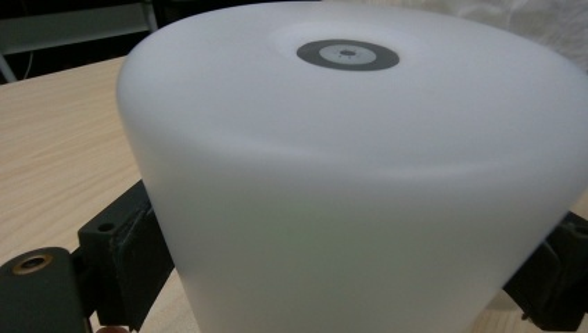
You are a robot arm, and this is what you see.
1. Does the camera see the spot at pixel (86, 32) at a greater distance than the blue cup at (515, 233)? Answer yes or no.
The camera can't see the blue cup from here.
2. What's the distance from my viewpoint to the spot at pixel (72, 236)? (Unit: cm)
The depth is 16.7cm.
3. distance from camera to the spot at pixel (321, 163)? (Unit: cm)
Roughly 2.8cm.
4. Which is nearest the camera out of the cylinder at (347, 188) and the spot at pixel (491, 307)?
The cylinder at (347, 188) is in front.
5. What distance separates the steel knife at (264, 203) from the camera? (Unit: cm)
The camera can't see the steel knife from here.
